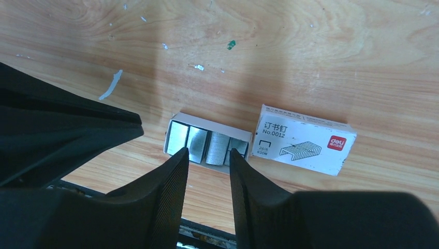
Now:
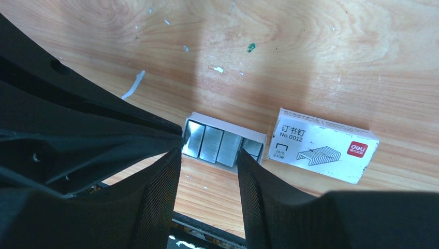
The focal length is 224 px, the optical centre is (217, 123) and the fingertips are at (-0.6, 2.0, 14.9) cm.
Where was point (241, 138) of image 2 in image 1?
[227, 138]
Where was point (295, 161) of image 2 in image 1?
[278, 157]
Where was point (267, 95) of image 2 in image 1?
[249, 92]
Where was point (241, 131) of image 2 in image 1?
[226, 130]
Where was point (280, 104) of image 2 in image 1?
[262, 100]
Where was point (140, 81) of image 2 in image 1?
[118, 81]
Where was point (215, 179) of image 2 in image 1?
[200, 177]
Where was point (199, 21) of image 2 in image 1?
[176, 18]
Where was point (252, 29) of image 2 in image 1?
[232, 26]
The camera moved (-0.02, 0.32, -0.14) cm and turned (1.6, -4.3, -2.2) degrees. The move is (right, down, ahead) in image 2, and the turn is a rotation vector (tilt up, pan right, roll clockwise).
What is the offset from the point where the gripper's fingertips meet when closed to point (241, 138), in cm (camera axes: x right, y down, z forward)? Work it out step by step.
Same point in image 1: (227, 138)
Lens distortion: small
Corrected for the turn = (227, 138) rotated by (-1.6, 4.3, 2.2) degrees = (243, 145)
Disparity in y = 145 - 138 = 7 px, too small to triangulate
Depth by eye ~ 14.9 cm
Right of the camera = (x - centre x) * depth / focal length = (241 - 217) * 14.9 / 224 = 1.6 cm
Down from the camera = (y - centre y) * depth / focal length = (138 - 123) * 14.9 / 224 = 1.0 cm
Offset = (right, down, depth) - fingertips = (1.6, 1.0, 14.9) - (-0.6, 2.0, 14.9) = (2.2, -1.0, 0.0) cm
If I closed now, would that point be between the fingertips? maybe
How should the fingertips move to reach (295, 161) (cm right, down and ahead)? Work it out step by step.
Same point in image 1: (278, 157)
Lens distortion: small
Corrected for the turn = (278, 157) rotated by (-1.6, 4.3, 2.2) degrees = (295, 167)
Disparity in y = 167 - 161 = 6 px, too small to triangulate
Depth by eye ~ 13.7 cm
Right of the camera = (x - centre x) * depth / focal length = (295 - 217) * 13.7 / 224 = 4.8 cm
Down from the camera = (y - centre y) * depth / focal length = (161 - 123) * 13.7 / 224 = 2.3 cm
Offset = (right, down, depth) - fingertips = (4.8, 2.3, 13.7) - (-0.6, 2.0, 14.9) = (5.4, 0.3, -1.2) cm
If I closed now, would that point be between the fingertips? no
